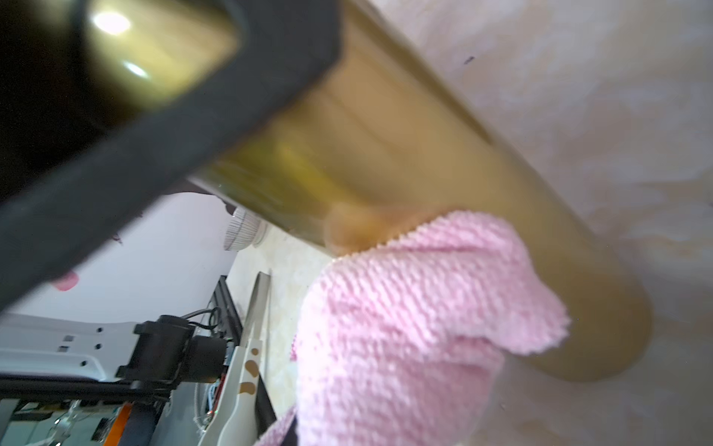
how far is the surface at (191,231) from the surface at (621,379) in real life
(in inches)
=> 30 inches
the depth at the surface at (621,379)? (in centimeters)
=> 12 centimeters
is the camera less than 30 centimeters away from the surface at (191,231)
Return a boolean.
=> False
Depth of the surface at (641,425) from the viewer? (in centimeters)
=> 11 centimeters
